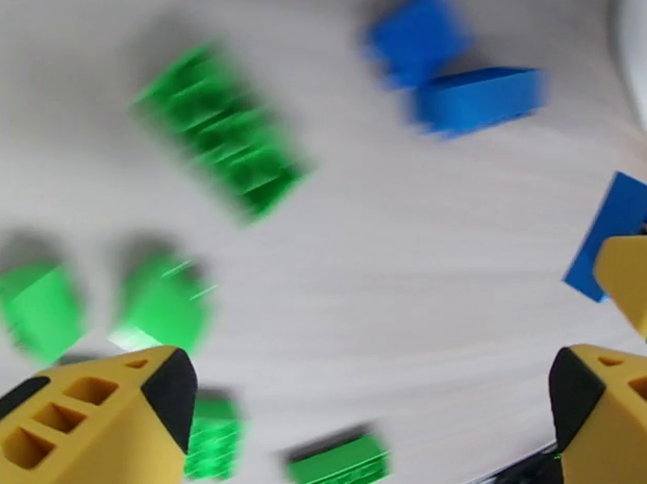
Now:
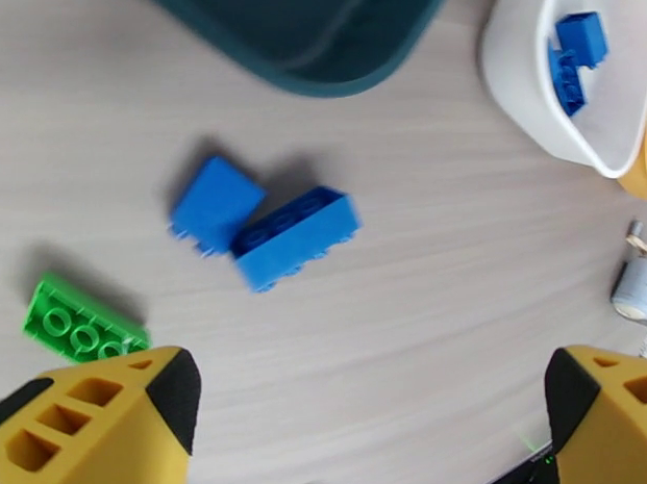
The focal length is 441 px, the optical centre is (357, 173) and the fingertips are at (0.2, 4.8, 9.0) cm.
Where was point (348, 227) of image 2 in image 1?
[529, 103]
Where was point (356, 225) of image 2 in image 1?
[536, 104]
